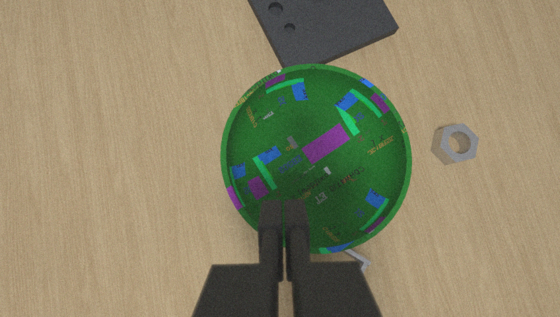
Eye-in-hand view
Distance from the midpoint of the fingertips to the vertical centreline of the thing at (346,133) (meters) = 0.071
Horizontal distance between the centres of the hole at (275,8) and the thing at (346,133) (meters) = 0.177
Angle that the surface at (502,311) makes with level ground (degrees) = 0
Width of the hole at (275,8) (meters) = 0.016
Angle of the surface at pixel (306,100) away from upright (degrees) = 44
